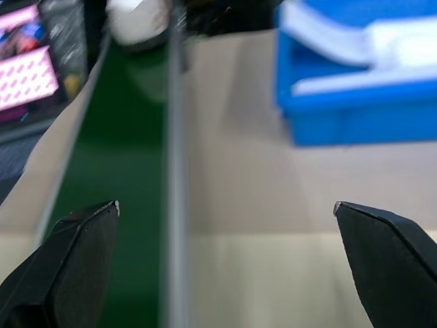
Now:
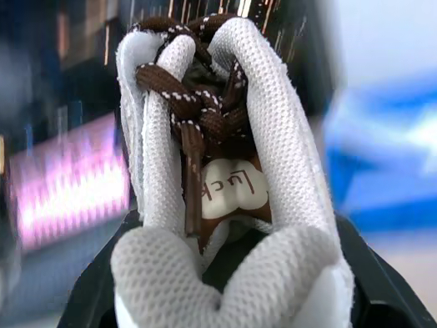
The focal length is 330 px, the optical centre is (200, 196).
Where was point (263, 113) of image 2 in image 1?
out of view
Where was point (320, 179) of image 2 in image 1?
moved
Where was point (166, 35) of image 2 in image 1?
moved
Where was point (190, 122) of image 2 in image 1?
moved
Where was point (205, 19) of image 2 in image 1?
moved
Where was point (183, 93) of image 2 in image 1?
moved
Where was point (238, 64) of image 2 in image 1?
out of view
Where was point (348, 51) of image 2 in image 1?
out of view
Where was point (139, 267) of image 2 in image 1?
out of view
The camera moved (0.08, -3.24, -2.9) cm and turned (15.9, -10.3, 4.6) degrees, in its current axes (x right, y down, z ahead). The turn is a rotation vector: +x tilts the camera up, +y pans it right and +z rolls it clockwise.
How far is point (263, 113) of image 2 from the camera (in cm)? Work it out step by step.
Match in image 1: out of view, so can't triangulate
Estimated depth: about 7.1 cm
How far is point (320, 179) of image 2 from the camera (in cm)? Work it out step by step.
Match in image 1: it moved, so can't triangulate
Estimated depth: about 6.5 cm
